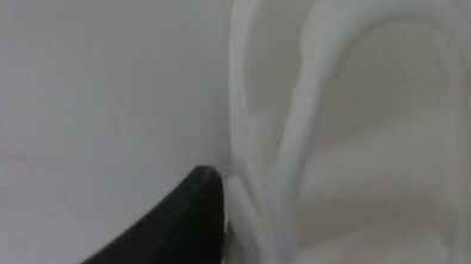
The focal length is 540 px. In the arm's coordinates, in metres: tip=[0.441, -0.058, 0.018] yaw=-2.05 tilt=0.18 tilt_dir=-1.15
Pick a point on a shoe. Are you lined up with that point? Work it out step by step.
Shoe: pixel (350, 28)
Where the gripper would land: (336, 201)
Error right in the image ≈ 0.002 m
Error up in the image ≈ 0.041 m
Image right, in the arm's axes = (cos(yaw), sin(yaw)) = (cos(-2.05), sin(-2.05)) = (-0.461, -0.887)
Image up, in the arm's axes = (-sin(yaw), cos(yaw)) = (0.887, -0.461)
Move = error right * image right + error up * image up = 0.002 * (-0.461, -0.887) + 0.041 * (0.887, -0.461) = (0.035, -0.021) m
Target = tip + move = (0.441, -0.058) + (0.035, -0.021) = (0.476, -0.079) m
Length of the move = sqrt(0.035^2 + (-0.021)^2) = 0.041 m
Lined up (within 0.02 m)? 0.041 >= 0.02, so no
